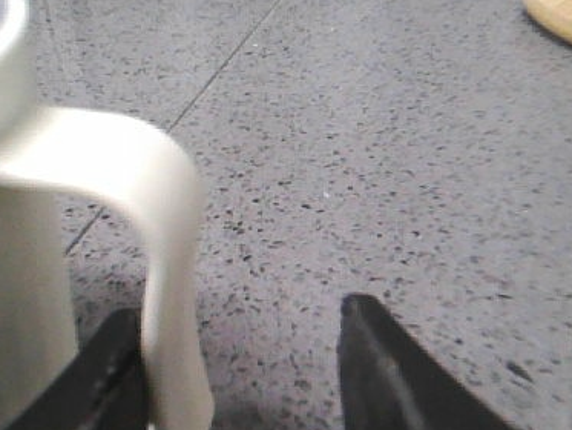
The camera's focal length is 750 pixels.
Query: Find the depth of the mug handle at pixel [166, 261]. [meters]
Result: 0.099
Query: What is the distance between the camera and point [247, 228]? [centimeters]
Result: 22.3
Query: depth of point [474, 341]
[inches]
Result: 7.5
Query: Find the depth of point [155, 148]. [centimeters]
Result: 10.0
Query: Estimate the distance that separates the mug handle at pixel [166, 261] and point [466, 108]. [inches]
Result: 8.2
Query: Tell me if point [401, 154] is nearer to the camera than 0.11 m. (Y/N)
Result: N
